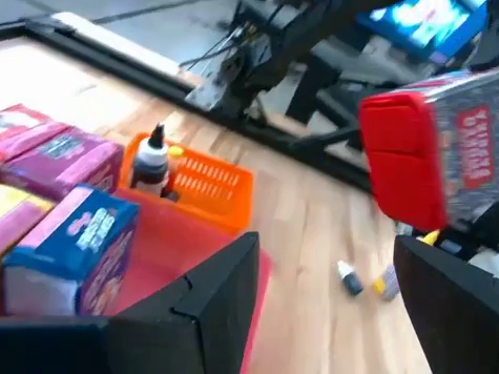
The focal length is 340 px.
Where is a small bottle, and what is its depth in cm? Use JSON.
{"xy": [148, 180], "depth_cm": 33.9}
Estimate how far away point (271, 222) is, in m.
0.487
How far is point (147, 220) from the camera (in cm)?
33.0
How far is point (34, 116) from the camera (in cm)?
25.4
